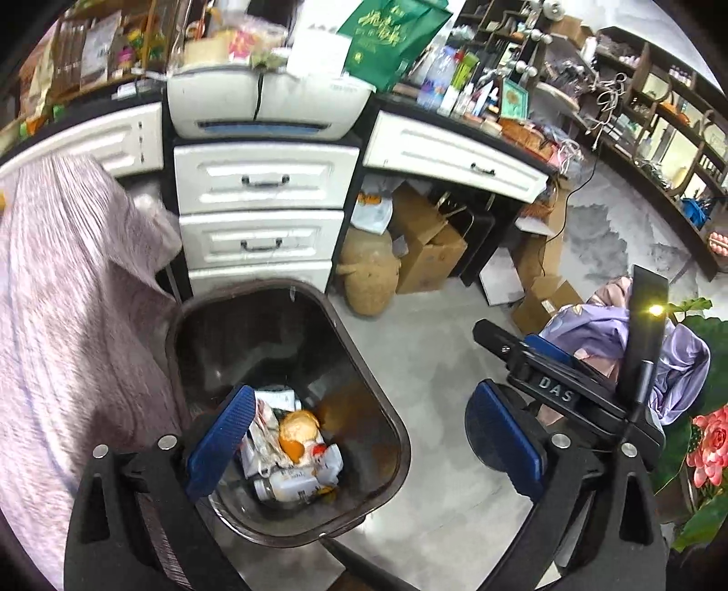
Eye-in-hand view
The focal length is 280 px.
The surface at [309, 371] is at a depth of 434 mm.
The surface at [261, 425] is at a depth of 401 mm.
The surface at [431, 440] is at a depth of 804 mm.
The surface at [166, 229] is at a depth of 519 mm.
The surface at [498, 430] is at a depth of 86 mm.
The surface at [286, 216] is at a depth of 653 mm.
